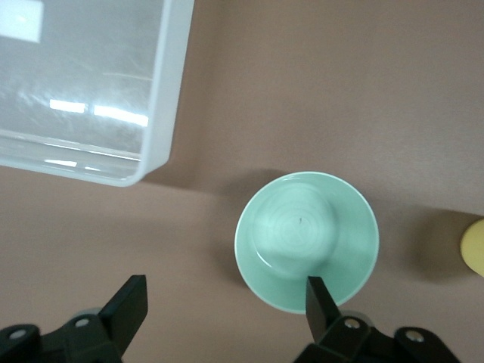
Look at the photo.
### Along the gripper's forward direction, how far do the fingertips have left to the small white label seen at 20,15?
Around 0.113 meters.

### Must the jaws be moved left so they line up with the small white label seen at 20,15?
Yes.

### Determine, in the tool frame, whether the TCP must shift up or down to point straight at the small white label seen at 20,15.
Up.

